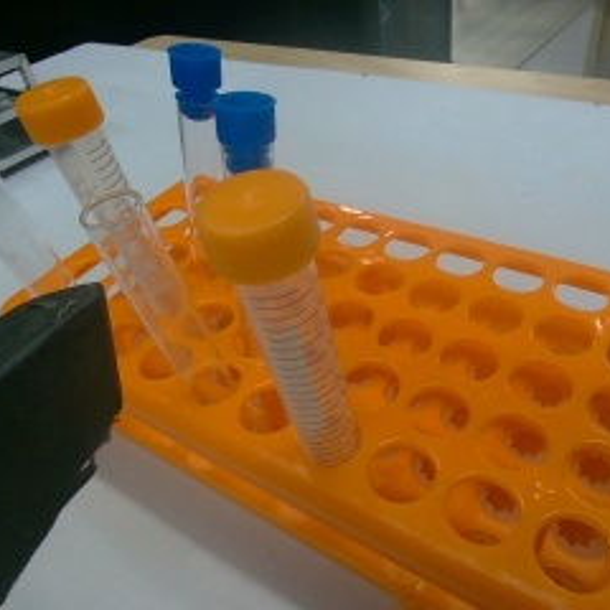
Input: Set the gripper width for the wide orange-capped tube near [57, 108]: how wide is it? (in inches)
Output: 0.8 in.
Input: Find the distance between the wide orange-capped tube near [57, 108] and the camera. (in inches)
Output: 5.8 in.
